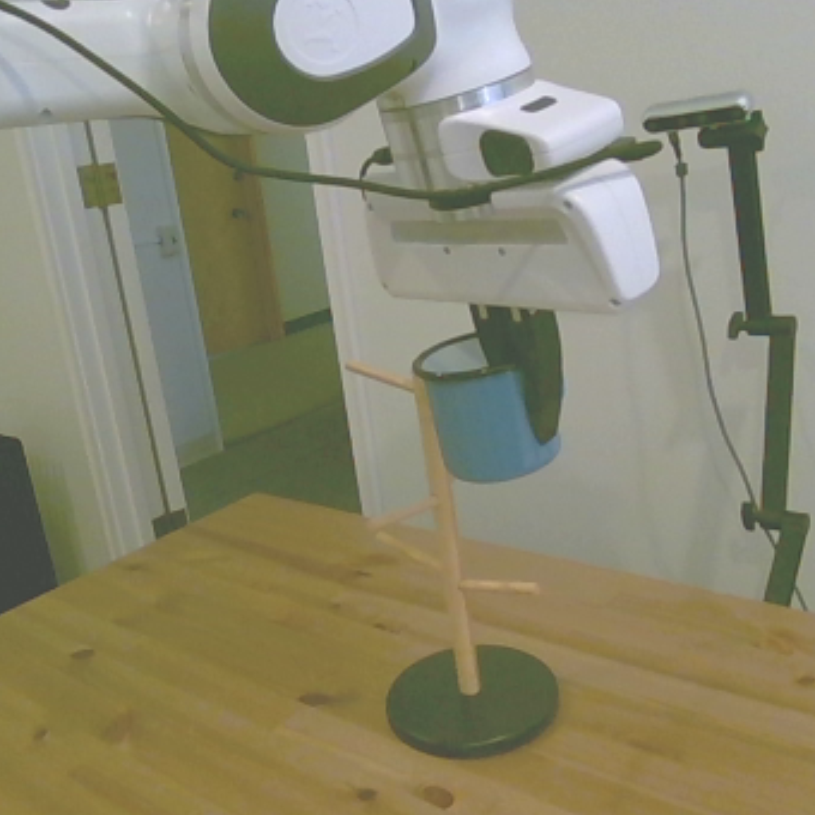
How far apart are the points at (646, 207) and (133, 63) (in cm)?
28.4
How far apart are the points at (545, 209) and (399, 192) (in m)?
0.11
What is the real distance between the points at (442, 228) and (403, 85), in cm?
10.0
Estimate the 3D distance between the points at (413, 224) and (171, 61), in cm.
16.9
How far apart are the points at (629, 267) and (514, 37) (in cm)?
13.5
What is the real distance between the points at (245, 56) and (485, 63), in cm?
12.6
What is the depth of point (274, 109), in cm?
43.6
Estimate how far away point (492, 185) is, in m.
0.49
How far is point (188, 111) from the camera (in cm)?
51.8
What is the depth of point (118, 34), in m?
0.50
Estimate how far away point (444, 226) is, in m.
0.55
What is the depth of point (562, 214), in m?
0.48
